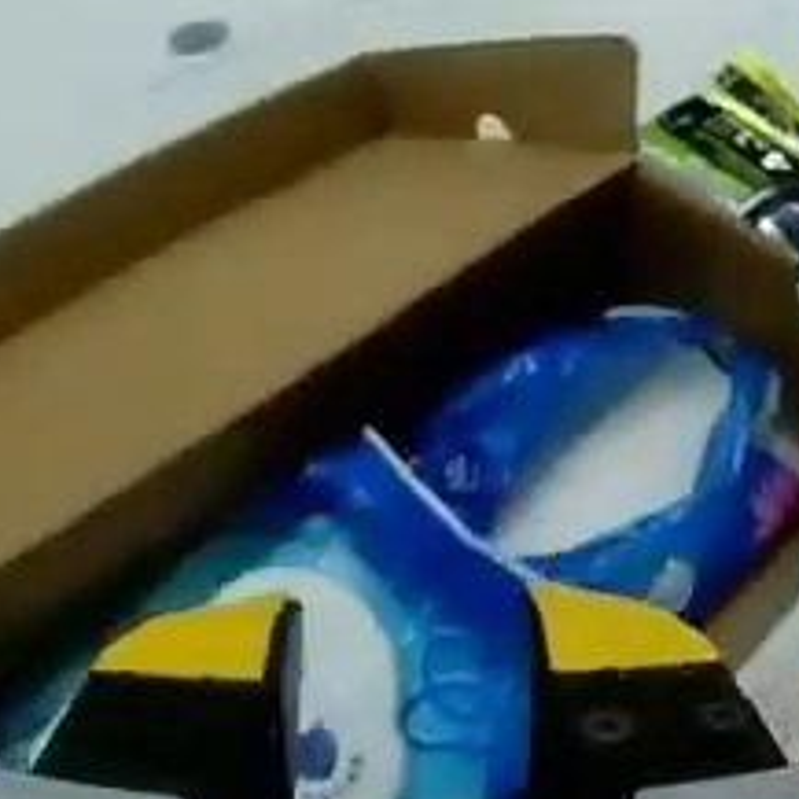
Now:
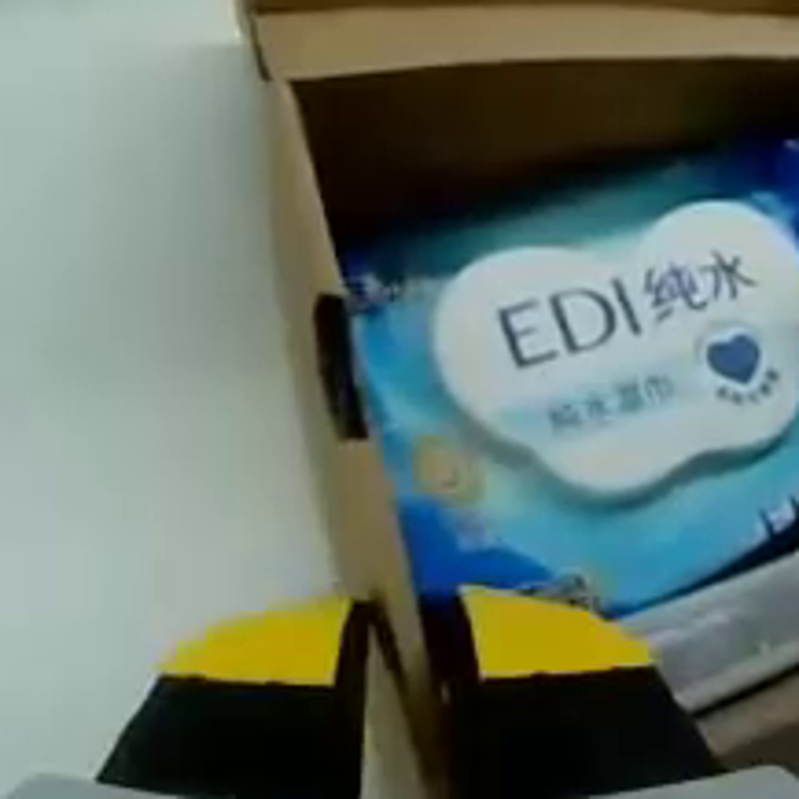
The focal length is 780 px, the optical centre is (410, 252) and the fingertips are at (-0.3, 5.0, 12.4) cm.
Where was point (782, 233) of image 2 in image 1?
[348, 563]
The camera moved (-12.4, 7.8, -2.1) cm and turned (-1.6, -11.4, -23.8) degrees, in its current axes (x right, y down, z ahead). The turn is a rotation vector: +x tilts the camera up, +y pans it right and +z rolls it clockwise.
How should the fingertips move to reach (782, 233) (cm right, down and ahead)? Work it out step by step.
In image 1: (348, 563)
Lens distortion: too large to triangulate
Estimated depth ≈ 21.4 cm
Right of the camera ≈ 11.1 cm
Down from the camera ≈ -0.5 cm
From the fingertips = (right, down, depth) - fingertips = (11.1, -0.5, 21.4) - (-0.3, 5.0, 12.4) = (11.4, -5.5, 9.0) cm
Between the fingers? no
